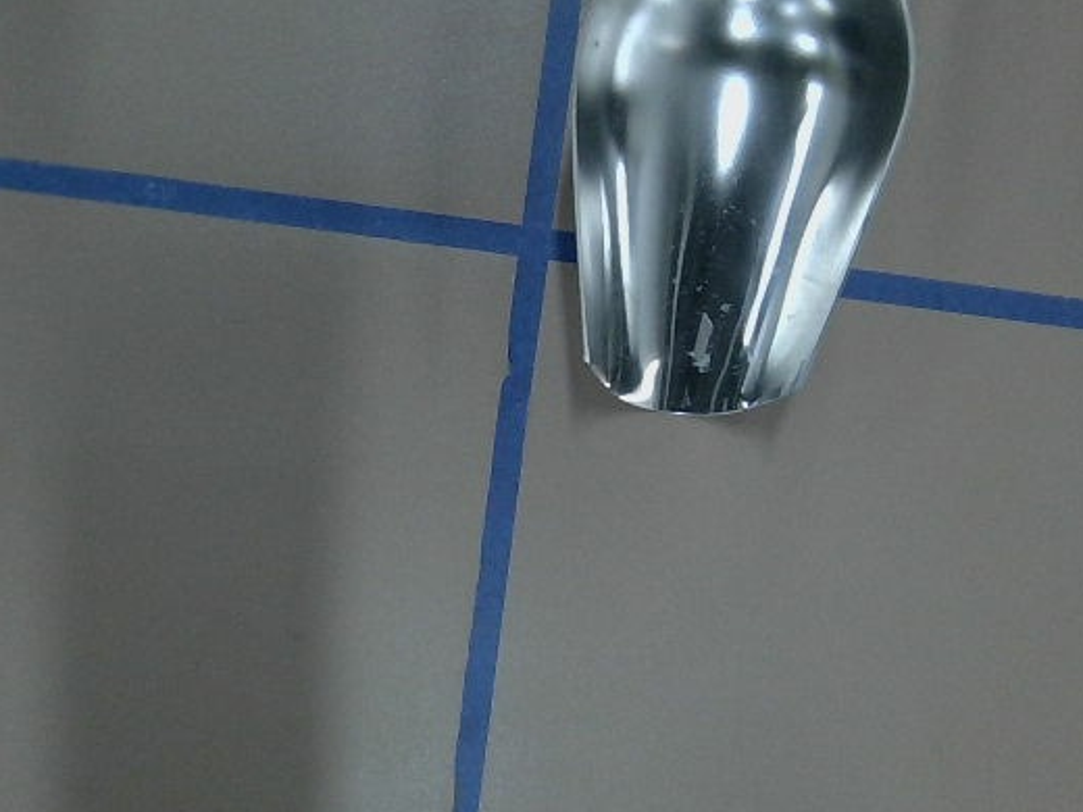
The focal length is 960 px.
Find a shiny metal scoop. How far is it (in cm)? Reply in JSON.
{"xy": [738, 173], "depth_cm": 27.9}
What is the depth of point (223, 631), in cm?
31.8
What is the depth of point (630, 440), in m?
0.320
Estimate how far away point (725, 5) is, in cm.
27.0
